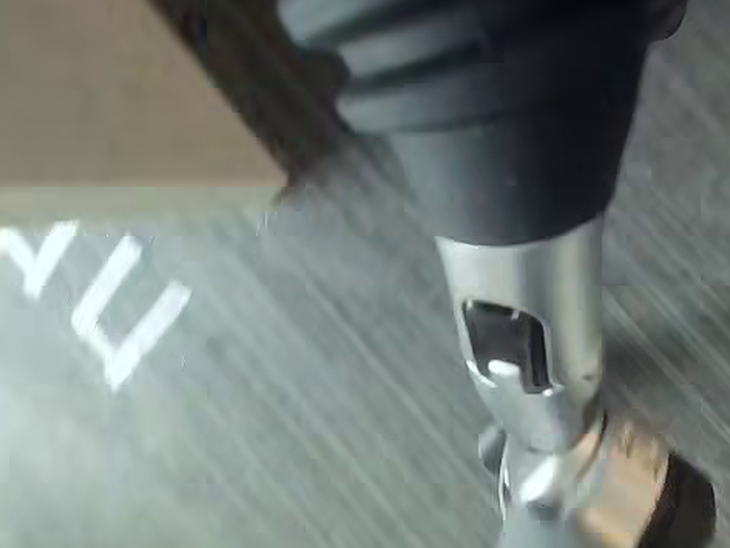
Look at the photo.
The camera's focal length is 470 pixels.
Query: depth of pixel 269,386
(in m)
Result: Roughly 0.731 m.
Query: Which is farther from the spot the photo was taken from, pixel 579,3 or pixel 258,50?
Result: Pixel 258,50.
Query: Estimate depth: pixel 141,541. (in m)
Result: Roughly 0.803 m.
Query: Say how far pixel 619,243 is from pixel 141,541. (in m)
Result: Roughly 0.882 m.
